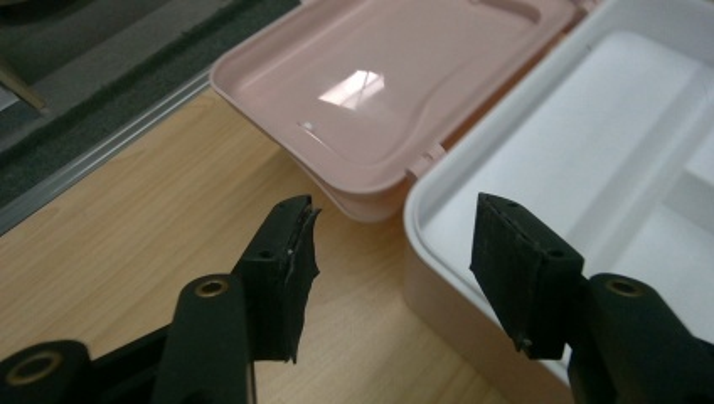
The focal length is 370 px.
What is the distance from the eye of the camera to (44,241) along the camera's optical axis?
0.30m

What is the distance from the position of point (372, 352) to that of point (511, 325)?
0.18 m

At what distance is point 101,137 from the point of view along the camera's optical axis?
3.617ft

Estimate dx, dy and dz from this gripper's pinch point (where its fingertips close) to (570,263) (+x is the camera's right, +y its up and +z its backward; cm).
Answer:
(3.1, -0.4, 4.5)

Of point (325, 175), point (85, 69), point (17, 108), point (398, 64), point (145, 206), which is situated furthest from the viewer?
point (85, 69)

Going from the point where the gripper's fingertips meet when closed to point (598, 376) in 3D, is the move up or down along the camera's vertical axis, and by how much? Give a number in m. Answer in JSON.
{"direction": "down", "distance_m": 0.023}

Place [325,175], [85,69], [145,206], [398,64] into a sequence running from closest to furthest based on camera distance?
[325,175] < [398,64] < [145,206] < [85,69]

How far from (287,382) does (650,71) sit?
0.30 meters

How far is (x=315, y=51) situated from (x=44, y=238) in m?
0.27

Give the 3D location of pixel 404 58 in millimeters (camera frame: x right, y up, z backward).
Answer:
(33, 99, -251)

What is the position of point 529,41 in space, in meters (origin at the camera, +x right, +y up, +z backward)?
(0.108, 0.101, -0.228)

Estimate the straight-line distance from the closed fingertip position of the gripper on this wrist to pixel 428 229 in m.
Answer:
0.07

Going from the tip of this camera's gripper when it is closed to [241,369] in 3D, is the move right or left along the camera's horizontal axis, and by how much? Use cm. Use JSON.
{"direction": "left", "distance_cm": 2.6}

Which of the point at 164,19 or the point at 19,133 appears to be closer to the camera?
the point at 19,133

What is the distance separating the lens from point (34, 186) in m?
1.04

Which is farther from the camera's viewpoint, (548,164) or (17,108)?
(17,108)

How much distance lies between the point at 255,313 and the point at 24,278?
321 millimetres

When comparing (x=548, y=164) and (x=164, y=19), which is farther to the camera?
(x=164, y=19)

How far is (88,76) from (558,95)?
142.0cm

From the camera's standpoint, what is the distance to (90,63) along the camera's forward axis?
1.19 metres

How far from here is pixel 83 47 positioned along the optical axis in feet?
4.00

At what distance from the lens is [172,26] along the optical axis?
1.25 m

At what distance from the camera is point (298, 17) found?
0.839 ft

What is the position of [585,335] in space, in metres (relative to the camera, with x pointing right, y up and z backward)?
(0.042, -0.025, -0.067)

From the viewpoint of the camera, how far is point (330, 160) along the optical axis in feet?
0.67

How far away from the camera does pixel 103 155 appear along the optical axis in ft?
3.49

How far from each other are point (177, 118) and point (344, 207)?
240 mm
